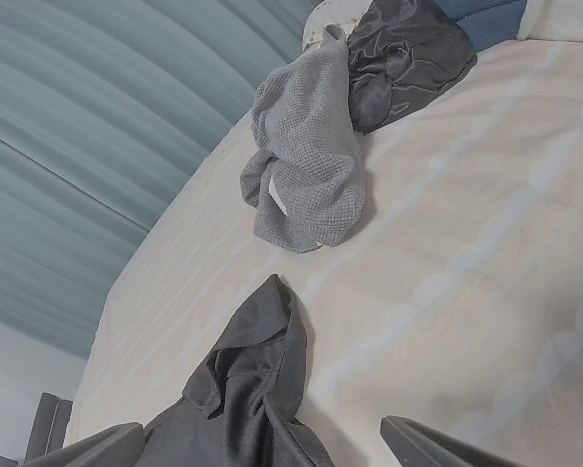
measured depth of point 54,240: 1264 millimetres.
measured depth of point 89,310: 1581 millimetres.
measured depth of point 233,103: 1269 millimetres.
